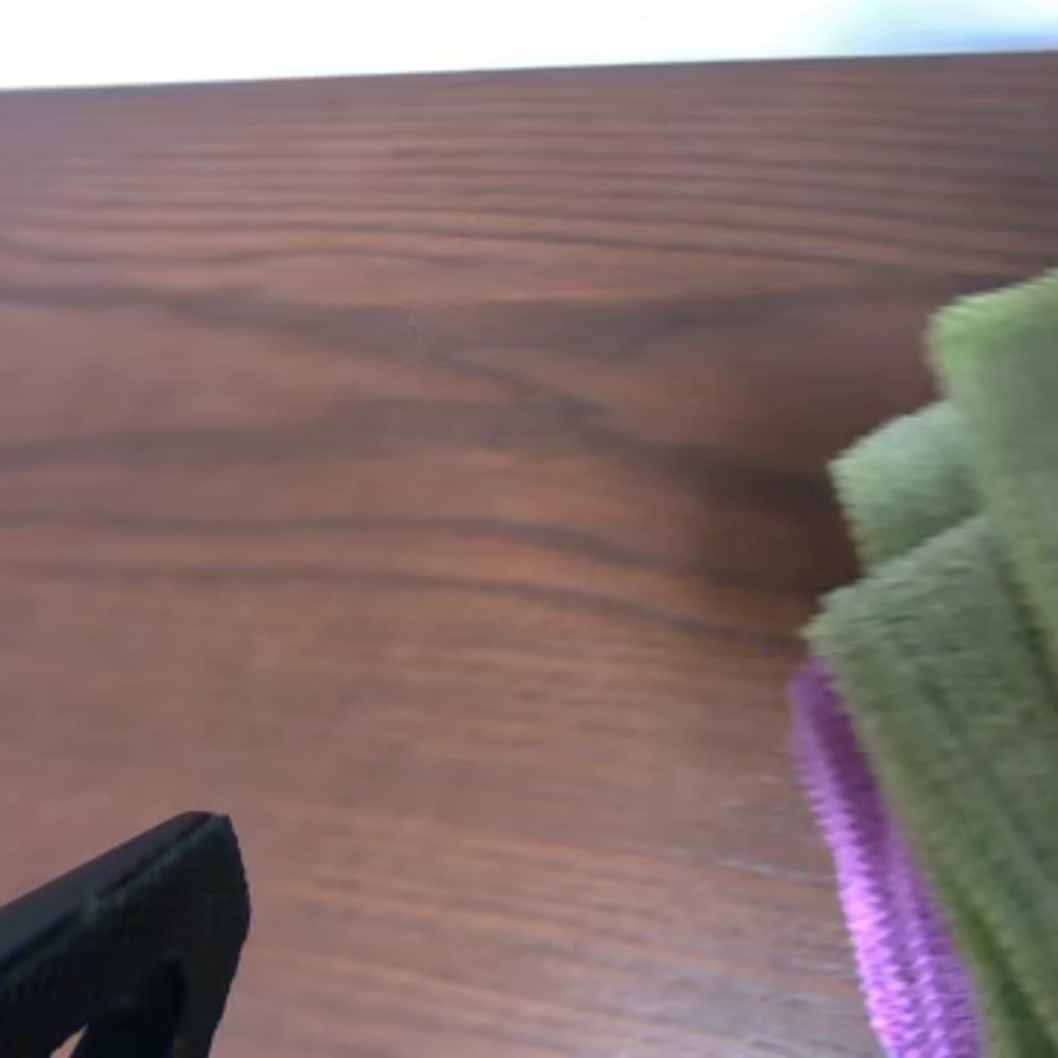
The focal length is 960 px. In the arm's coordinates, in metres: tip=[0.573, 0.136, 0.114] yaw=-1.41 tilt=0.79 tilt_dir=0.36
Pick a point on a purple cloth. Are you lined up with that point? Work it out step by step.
Purple cloth: pixel (918, 985)
Where the gripper would land, going straight down: (776, 852)
Error right in the image ≈ 0.027 m
Error up in the image ≈ -0.020 m
Image right, in the arm's axes = (cos(yaw), sin(yaw)) = (cos(-1.41), sin(-1.41)) = (0.160, -0.987)
Image up, in the arm's axes = (-sin(yaw), cos(yaw)) = (0.987, 0.160)
Move = error right × image right + error up × image up = 0.027 × (0.160, -0.987) + (-0.020) × (0.987, 0.160) = (-0.015, -0.030) m
Target = tip + move = (0.573, 0.136) + (-0.015, -0.030) = (0.558, 0.106) m
Length of the move = √((-0.015)² + (-0.030)²) = 0.034 m
Lined up (within 0.02 m)? 0.034 ≥ 0.02, so no
